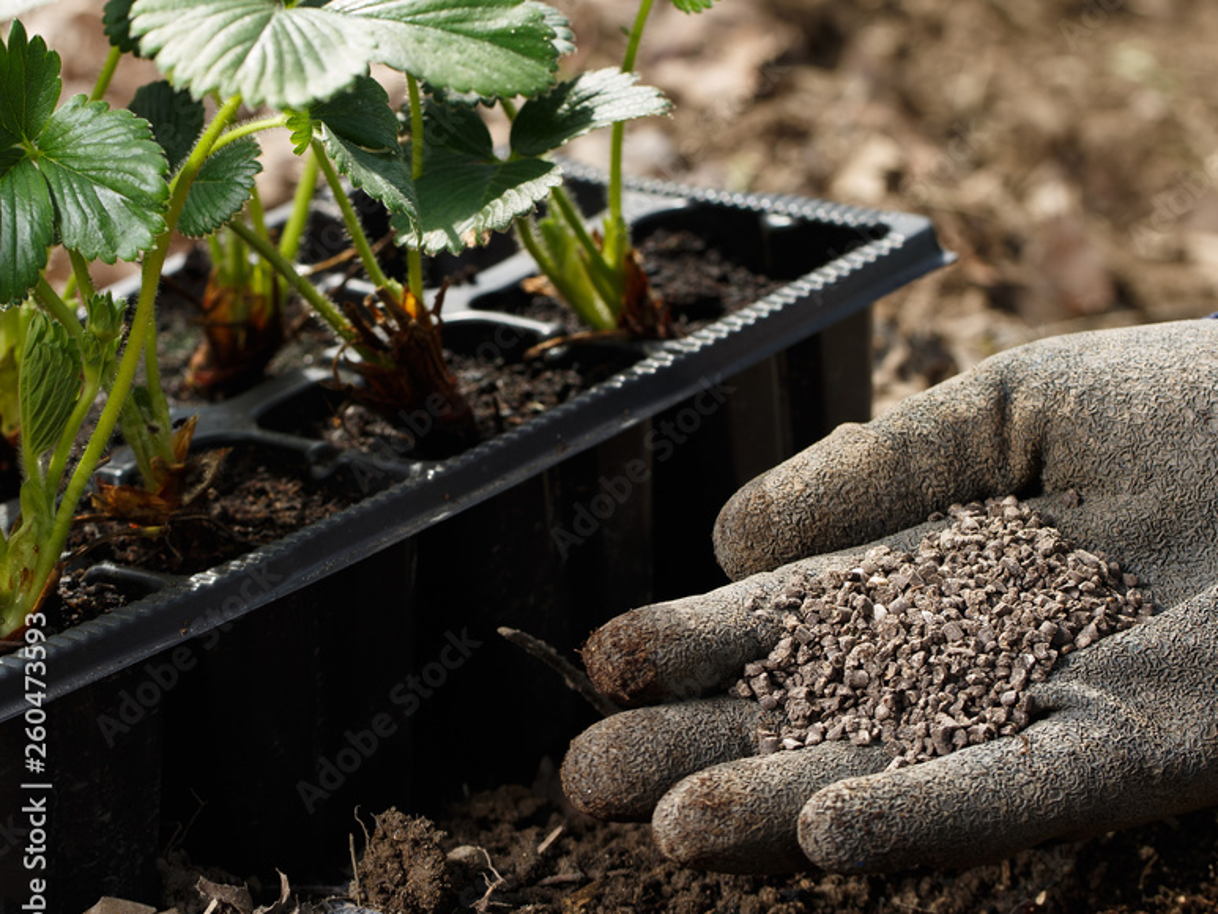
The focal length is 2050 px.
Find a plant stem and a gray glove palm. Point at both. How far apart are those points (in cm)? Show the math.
Plant stem: pixel (131, 352), depth ~ 36.1 cm
Gray glove palm: pixel (1130, 719), depth ~ 35.4 cm
Difference in the image plane ~ 18.6 cm
Depth difference = 36.1 - 35.4 = 0.7 cm
Distance = sqrt(difference in the image plane**2 + depth difference**2) = sqrt(18.6**2 + 0.7**2) = 18.6 cm
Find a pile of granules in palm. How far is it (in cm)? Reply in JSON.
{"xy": [936, 635], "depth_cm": 37.2}
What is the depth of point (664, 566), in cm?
46.7
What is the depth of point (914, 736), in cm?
36.0
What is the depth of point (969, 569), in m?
0.38
